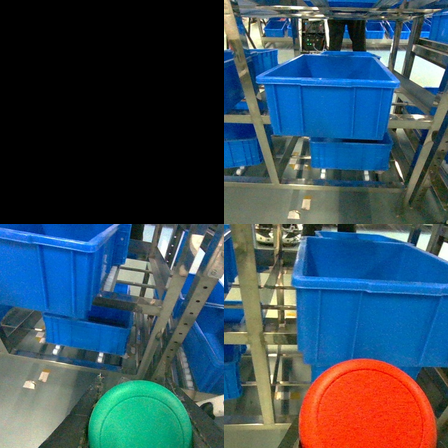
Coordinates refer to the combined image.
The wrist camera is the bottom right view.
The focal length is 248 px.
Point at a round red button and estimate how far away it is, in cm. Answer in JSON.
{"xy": [368, 426], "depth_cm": 6.6}
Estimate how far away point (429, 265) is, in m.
0.647
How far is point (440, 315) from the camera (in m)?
0.424
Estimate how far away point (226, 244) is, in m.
0.710
